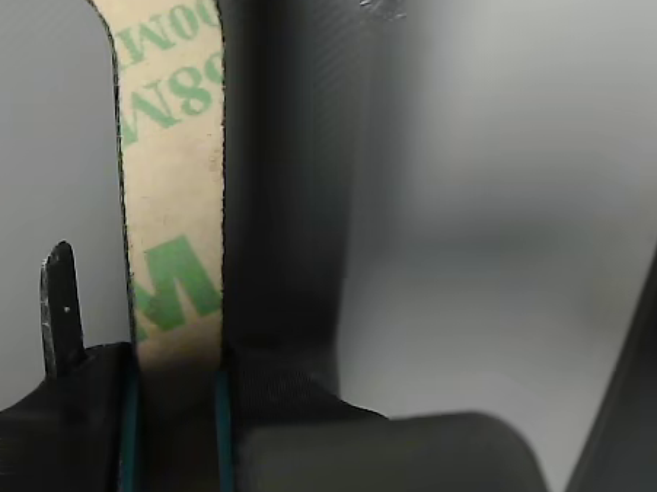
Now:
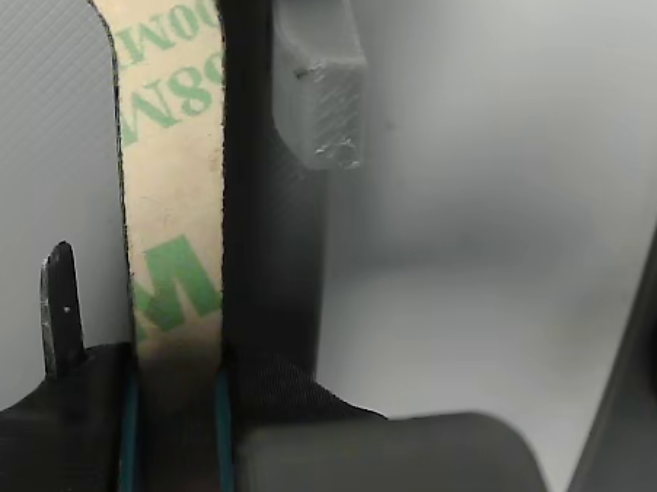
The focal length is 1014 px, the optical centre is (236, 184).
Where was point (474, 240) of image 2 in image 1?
[504, 178]
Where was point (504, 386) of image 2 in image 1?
[526, 337]
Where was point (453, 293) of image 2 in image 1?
[481, 232]
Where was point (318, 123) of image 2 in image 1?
out of view
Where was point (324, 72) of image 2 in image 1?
out of view
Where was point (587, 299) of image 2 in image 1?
[613, 249]
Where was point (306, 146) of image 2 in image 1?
out of view
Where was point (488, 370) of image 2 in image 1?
[511, 318]
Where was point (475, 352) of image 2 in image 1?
[499, 298]
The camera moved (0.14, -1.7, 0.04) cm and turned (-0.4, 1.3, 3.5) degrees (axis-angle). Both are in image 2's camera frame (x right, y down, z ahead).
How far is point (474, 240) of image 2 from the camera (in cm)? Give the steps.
In image 1: (504, 178)
Lens distortion: too large to triangulate
Estimated depth: about 19.7 cm
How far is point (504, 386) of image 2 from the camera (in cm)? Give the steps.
In image 1: (526, 337)
Lens distortion: too large to triangulate
Estimated depth: about 22.0 cm
